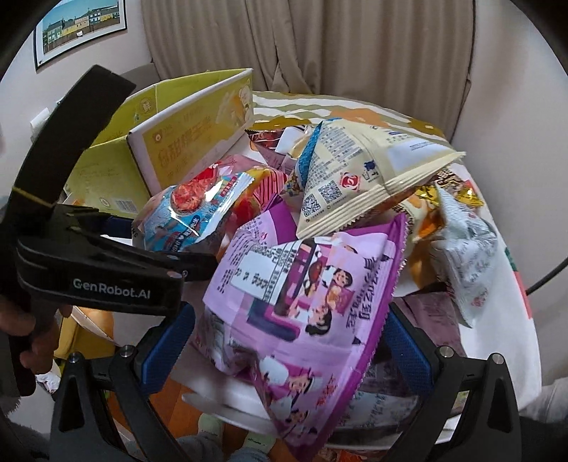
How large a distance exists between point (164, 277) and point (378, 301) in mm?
91

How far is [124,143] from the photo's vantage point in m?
0.129

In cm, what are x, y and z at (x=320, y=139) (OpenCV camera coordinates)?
(2.3, -6.4, 12.5)

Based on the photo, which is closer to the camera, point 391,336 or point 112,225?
point 391,336

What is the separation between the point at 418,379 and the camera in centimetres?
6.3

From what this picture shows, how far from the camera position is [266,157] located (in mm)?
228

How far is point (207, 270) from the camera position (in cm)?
12.5

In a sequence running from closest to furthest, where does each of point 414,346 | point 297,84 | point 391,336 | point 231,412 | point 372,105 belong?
point 414,346, point 391,336, point 231,412, point 372,105, point 297,84

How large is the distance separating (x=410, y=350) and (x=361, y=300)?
34mm

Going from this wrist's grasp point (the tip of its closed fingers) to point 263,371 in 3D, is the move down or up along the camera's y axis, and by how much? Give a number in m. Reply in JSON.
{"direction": "down", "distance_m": 0.023}

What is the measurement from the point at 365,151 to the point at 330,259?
61 mm

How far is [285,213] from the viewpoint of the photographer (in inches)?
4.95

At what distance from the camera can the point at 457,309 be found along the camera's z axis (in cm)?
13.6

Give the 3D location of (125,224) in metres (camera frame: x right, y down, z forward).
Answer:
(-0.131, -0.014, 0.145)

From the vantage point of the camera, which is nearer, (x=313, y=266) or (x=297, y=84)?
(x=313, y=266)

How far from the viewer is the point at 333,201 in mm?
107

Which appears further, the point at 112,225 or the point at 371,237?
the point at 112,225

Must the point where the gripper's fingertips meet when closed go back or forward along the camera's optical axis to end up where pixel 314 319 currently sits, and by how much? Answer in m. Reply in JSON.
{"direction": "back", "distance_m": 0.043}

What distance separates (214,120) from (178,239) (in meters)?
0.196

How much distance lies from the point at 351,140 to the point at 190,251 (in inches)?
4.44

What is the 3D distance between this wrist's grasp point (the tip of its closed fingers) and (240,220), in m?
0.059

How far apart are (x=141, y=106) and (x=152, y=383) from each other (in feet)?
1.624

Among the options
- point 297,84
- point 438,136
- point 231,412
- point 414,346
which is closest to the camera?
point 414,346

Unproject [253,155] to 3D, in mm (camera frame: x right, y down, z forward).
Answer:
(-46, -130, 311)

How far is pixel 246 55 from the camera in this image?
978mm

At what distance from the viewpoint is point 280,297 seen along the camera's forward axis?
92 millimetres

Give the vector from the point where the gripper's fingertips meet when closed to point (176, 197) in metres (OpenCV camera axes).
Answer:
(-0.074, -0.066, 0.005)
